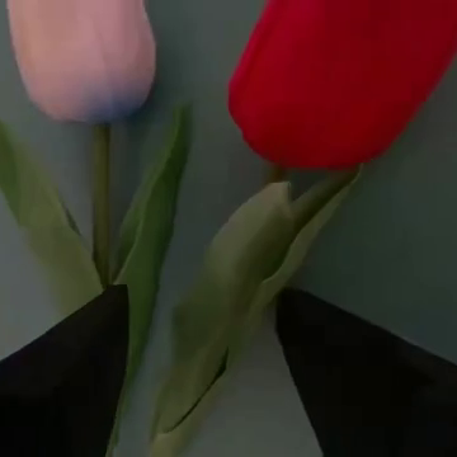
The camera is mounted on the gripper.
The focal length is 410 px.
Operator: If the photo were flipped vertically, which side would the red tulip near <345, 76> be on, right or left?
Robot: right
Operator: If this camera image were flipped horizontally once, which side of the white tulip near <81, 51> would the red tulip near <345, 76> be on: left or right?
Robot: left
